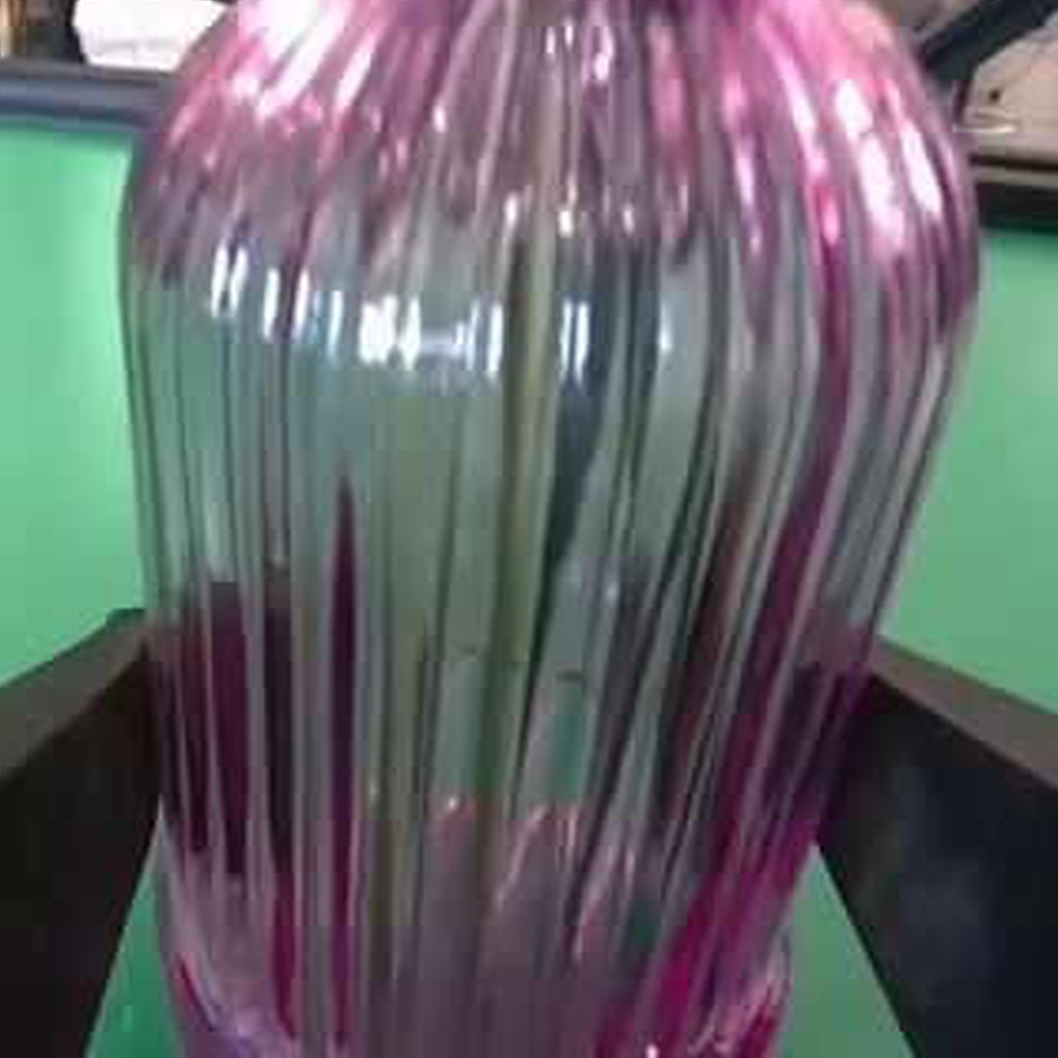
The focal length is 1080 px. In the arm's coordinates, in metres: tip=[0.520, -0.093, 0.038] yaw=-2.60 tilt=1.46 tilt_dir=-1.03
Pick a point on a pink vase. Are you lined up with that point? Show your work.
Pink vase: pixel (550, 252)
Spot straight below the gripper: (439, 924)
Error right in the image ~ -0.003 m
Error up in the image ~ -0.023 m (measured parallel to the ground, though from here the point appears above the landing spot)
Image right, in the arm's axes = (cos(yaw), sin(yaw)) = (cos(-2.60), sin(-2.60)) = (-0.857, -0.516)
Image up, in the arm's axes = (-sin(yaw), cos(yaw)) = (0.516, -0.857)
Move = error right * image right + error up * image up = -0.003 * (-0.857, -0.516) + (-0.023) * (0.516, -0.857) = (-0.009, 0.021) m
Goal = tip + move = (0.520, -0.093) + (-0.009, 0.021) = (0.511, -0.072) m
Distance to move = sqrt((-0.009)**2 + 0.021**2) = 0.023 m
Lined up (within 0.02 m)? 0.023 >= 0.02, so no
